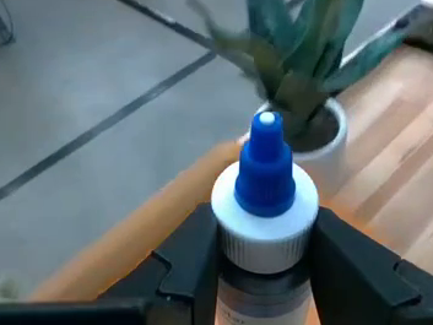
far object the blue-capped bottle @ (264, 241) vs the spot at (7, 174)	the spot at (7, 174)
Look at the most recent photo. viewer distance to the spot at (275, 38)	12 inches
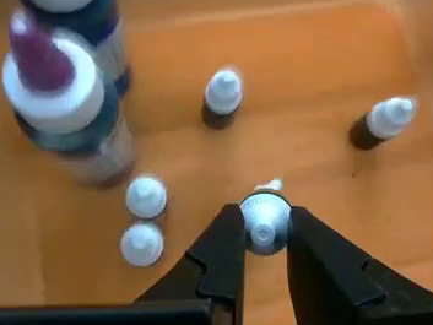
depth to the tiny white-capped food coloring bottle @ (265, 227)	4 inches
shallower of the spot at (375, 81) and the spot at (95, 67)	the spot at (95, 67)
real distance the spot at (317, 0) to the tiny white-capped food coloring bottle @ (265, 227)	8 inches
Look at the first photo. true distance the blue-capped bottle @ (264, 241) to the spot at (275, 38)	10 inches
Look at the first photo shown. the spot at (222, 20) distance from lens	89 inches
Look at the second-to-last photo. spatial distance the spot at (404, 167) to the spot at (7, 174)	67 inches
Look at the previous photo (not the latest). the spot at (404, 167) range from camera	16 inches
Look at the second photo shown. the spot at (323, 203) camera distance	9 inches
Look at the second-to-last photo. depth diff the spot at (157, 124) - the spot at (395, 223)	55 inches
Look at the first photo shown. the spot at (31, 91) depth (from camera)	84 inches
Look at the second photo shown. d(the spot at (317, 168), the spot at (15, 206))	6 inches
